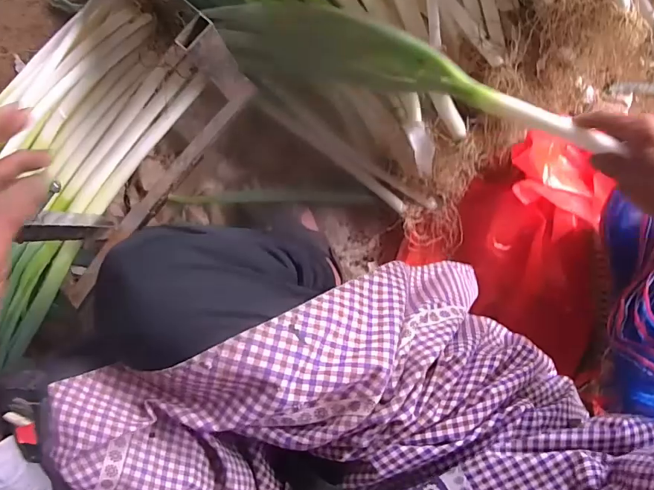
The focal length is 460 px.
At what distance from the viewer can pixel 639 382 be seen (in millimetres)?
507

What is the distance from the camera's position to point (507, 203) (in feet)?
2.40

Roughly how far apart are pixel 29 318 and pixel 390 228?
2.012 feet

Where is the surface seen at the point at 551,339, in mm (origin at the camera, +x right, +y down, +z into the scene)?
(432, 194, 807)

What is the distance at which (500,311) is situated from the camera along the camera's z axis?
78.2cm

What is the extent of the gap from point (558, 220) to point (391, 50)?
16.79 inches

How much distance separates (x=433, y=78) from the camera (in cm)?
46.6

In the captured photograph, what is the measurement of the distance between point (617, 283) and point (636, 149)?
45.6 centimetres

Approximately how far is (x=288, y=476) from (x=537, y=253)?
549 millimetres

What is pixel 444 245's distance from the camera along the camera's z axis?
0.76m

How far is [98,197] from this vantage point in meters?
0.58

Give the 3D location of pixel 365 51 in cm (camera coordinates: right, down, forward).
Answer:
(4.4, -22.9, 50.9)

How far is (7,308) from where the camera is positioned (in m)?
0.55

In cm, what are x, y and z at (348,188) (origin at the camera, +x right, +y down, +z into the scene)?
(3.8, -9.8, 79.8)

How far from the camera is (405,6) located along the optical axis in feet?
1.80

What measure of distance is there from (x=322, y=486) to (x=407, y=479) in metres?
0.08

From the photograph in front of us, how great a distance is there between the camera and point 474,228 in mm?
748
